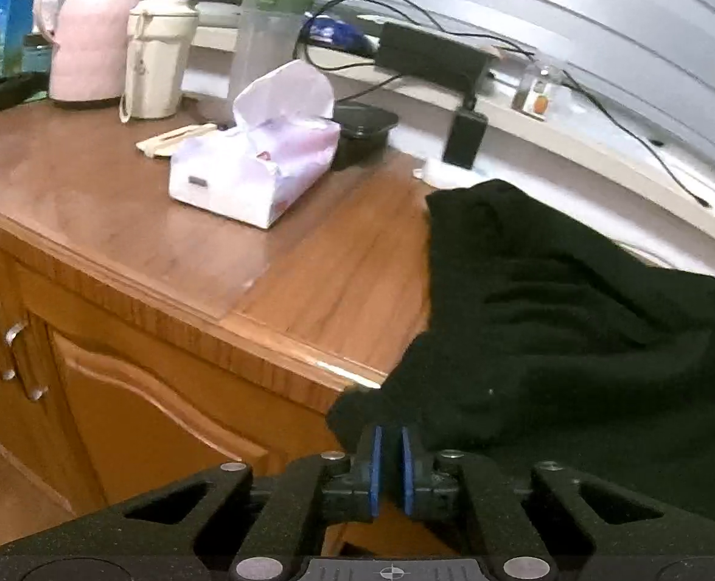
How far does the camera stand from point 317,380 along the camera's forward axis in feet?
0.820

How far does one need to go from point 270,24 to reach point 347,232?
0.998 feet

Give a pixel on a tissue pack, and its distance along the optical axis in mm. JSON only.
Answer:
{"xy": [255, 170], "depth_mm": 322}

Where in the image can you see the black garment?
(577,335)

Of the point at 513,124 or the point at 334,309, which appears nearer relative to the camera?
the point at 334,309

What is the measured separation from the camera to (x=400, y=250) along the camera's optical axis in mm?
374

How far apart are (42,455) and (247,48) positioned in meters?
0.667

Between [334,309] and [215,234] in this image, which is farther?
[215,234]

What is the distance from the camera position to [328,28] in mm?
553

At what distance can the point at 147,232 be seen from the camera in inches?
12.26

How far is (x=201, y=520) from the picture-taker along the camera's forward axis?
69 millimetres

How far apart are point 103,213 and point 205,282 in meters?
0.126

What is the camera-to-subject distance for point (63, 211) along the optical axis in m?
0.310

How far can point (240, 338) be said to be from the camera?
0.258 m

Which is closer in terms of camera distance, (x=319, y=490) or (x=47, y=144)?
(x=319, y=490)

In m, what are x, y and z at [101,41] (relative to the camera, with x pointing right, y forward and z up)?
(-0.333, 0.454, 0.323)

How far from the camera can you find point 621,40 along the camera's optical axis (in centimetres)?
49.3

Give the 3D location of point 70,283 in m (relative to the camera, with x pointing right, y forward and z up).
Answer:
(-0.209, 0.285, 0.009)

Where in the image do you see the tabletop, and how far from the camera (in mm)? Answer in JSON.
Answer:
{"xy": [98, 194], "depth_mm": 340}

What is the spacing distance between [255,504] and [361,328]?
19.9 centimetres
